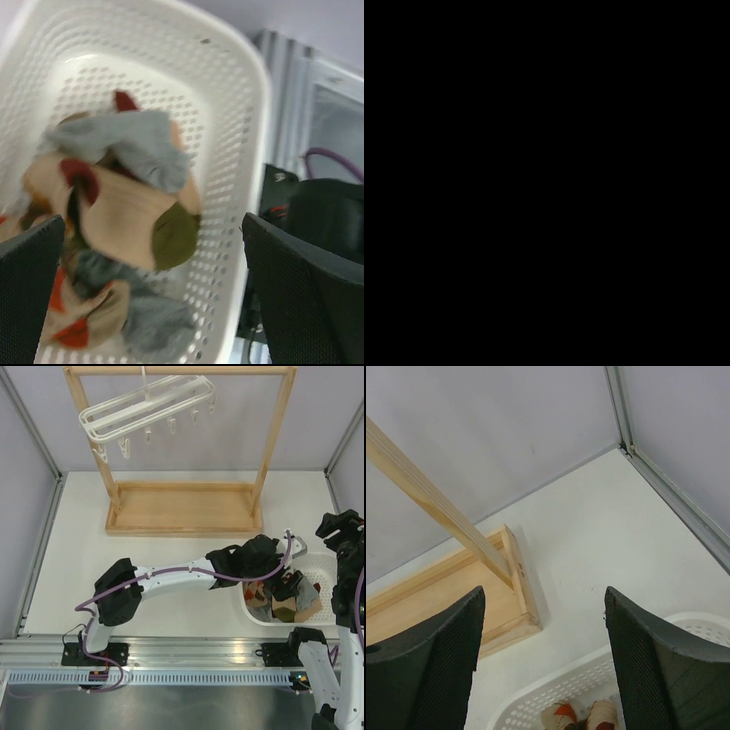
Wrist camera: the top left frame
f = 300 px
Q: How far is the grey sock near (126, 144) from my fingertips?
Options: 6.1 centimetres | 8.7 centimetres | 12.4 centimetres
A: 12.4 centimetres
